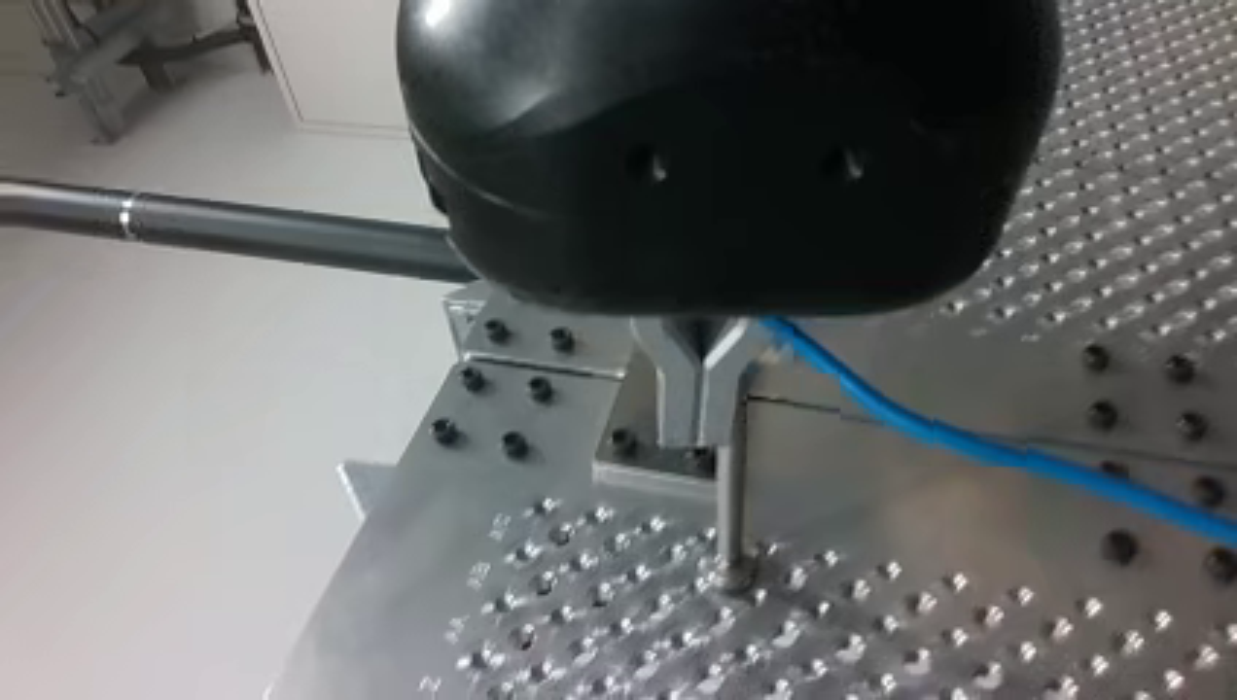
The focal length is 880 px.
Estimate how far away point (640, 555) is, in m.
0.305
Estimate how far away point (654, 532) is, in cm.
31.3
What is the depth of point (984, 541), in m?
0.300
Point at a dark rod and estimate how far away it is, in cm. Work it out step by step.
Pixel: (319, 240)
Edges: (234, 252), (240, 205)
Size in the image = sqrt((240 - 234)^2 + (252 - 205)^2) = 47 px
Physical size: about 2.7 cm
Depth = focal length * physical size / size in the image = 880 * 2.7 / 47 = 50.6 cm
